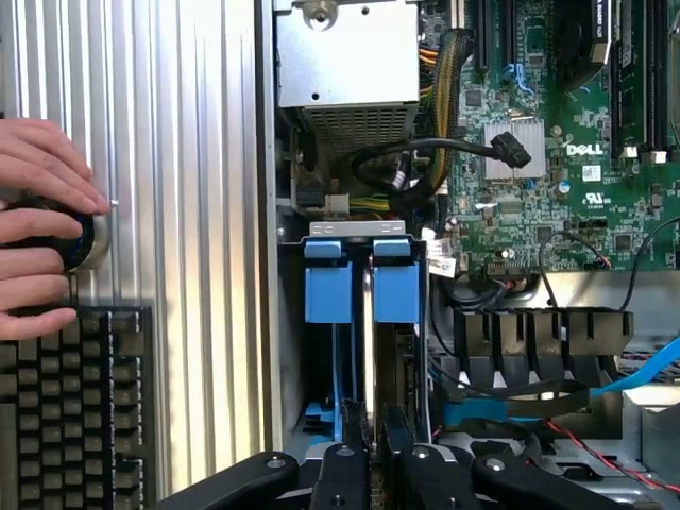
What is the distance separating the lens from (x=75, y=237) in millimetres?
326

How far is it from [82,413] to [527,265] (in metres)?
0.38

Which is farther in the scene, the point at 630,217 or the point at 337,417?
the point at 630,217

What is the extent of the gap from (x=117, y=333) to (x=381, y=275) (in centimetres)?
25.6

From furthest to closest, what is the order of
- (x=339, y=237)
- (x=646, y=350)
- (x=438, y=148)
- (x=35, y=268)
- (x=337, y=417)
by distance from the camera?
(x=646, y=350) → (x=35, y=268) → (x=438, y=148) → (x=337, y=417) → (x=339, y=237)

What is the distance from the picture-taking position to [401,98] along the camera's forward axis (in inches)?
7.22

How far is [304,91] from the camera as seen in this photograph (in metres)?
0.19

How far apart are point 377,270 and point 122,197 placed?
0.924ft

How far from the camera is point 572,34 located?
0.901 feet

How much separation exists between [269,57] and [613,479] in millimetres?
282

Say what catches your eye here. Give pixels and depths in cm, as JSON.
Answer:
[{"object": "disk", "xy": [395, 288], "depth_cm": 19.5}, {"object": "keyboard", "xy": [74, 415], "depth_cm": 34.1}]

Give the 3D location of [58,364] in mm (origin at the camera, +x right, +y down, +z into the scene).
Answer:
(-230, 86, 339)

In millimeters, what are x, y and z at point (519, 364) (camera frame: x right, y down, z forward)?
(108, 63, 251)

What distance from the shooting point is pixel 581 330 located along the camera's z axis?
250 millimetres

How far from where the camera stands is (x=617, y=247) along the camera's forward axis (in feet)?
1.04

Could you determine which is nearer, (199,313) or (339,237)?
(339,237)

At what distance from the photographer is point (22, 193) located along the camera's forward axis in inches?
12.37

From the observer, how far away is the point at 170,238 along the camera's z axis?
0.37 meters
